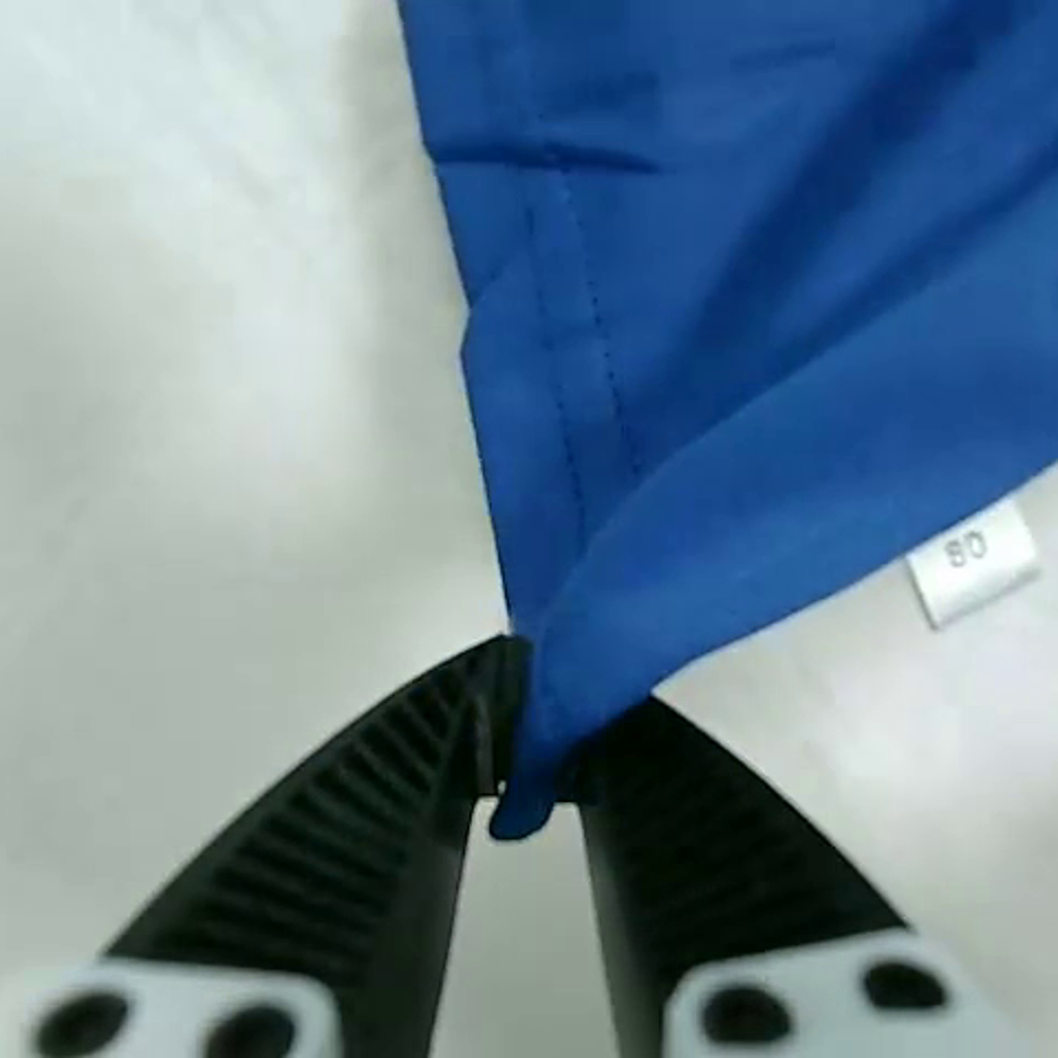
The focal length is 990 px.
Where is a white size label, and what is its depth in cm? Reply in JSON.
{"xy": [975, 558], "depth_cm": 17.3}
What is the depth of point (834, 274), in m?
0.157
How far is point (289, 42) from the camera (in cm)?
16.6
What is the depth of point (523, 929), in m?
0.218
